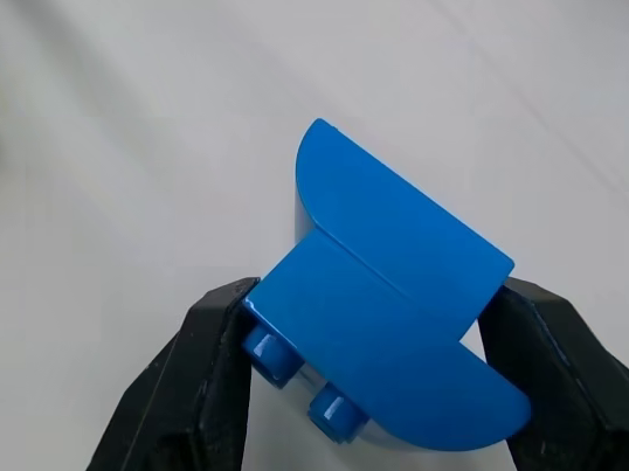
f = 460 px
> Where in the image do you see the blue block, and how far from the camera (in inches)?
396,307, 2.9 inches
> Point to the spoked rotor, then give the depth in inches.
I don't see any spoked rotor in this image.
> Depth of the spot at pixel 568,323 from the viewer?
2.8 inches
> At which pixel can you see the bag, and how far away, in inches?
I can't spot any bag.
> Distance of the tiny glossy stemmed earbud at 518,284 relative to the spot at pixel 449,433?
The camera can't see the tiny glossy stemmed earbud from here.
